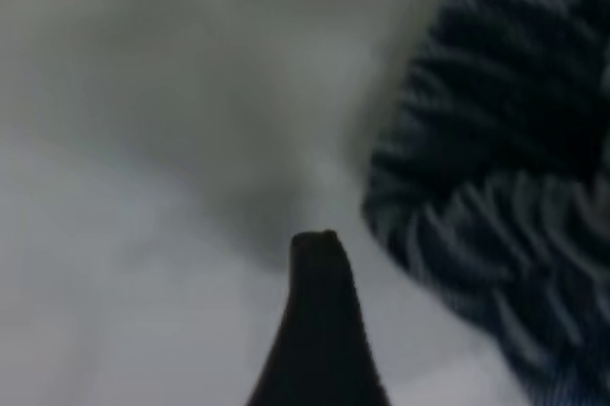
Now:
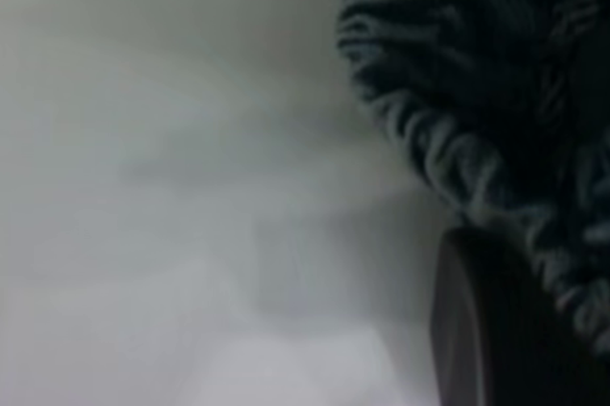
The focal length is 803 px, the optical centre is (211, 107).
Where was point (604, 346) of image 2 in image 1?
on the gripper
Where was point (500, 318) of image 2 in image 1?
on the gripper
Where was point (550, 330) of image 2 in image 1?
on the gripper
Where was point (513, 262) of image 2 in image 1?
on the gripper
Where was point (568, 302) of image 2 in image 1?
on the gripper
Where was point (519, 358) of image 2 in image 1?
on the gripper
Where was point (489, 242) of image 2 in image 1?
on the gripper
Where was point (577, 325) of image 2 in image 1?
on the gripper
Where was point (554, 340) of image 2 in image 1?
on the gripper
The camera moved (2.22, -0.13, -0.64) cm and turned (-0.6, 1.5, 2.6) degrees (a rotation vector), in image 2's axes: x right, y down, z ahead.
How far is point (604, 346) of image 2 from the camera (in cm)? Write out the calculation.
In image 1: it moves with the camera, so can't triangulate
Depth by eye ≈ 9.6 cm
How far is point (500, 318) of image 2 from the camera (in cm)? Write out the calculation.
In image 1: it moves with the camera, so can't triangulate
Depth by eye ≈ 10.0 cm
